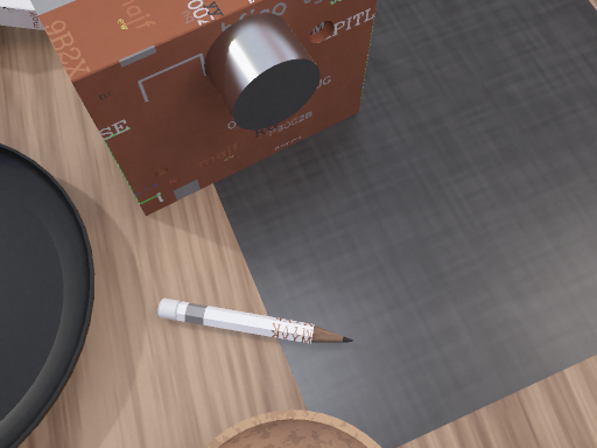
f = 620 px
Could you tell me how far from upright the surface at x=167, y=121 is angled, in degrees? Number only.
0

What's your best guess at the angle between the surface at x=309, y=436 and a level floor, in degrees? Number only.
50

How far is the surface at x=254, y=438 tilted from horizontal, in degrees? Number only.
57

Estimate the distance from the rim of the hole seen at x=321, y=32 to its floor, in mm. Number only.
5

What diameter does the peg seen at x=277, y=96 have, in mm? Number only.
38

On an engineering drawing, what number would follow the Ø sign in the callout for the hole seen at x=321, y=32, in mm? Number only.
12

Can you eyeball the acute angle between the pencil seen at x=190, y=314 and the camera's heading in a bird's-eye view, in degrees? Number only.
80

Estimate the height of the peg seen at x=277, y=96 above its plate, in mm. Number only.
24

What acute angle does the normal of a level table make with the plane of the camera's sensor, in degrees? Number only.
67

